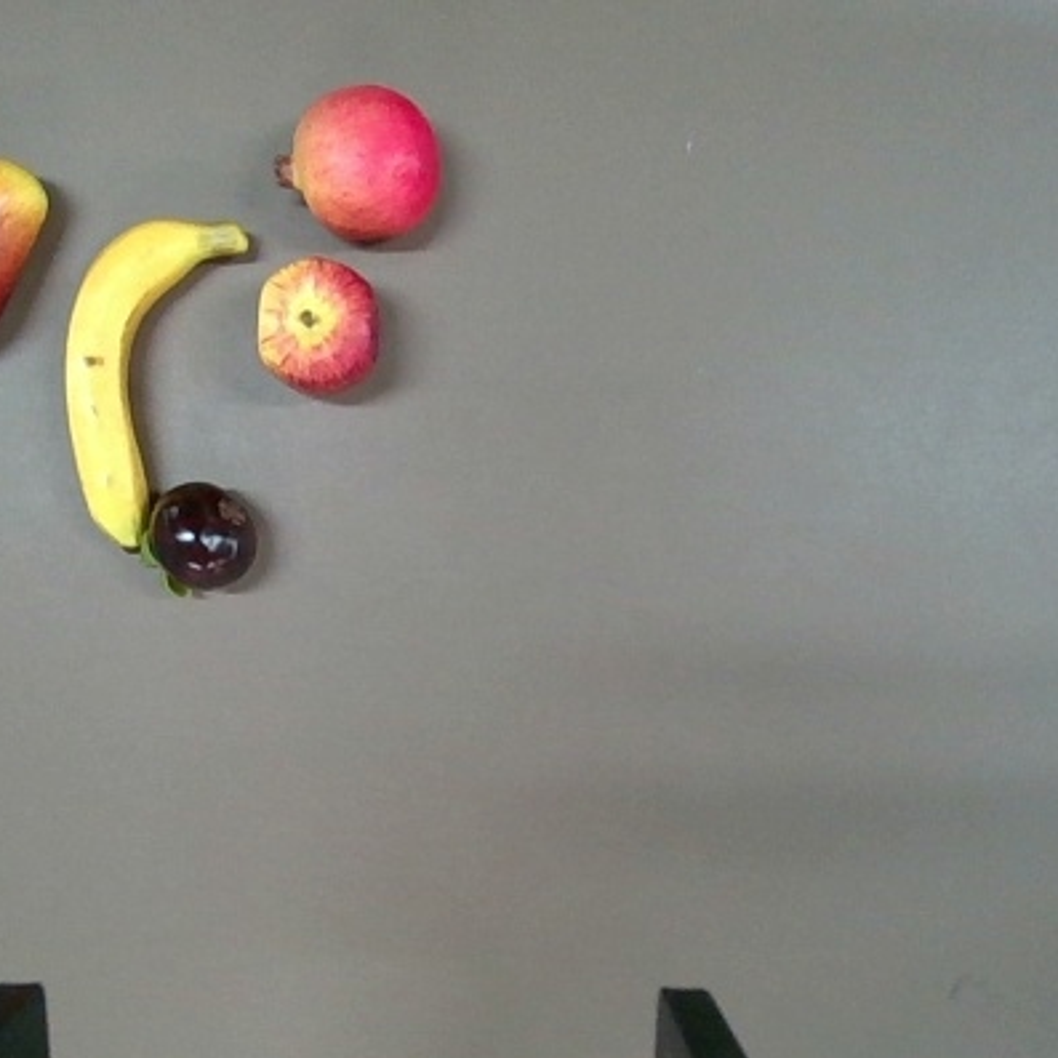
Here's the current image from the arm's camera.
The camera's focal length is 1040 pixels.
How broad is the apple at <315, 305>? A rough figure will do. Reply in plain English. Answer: For the apple at <315, 305>, the width is 0.06 metres.
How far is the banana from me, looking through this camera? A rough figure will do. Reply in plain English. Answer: The banana has a depth from the camera of 0.56 metres.
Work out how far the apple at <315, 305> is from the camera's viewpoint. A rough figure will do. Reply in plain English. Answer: The estimated depth of the apple at <315, 305> from the camera is 0.54 metres.
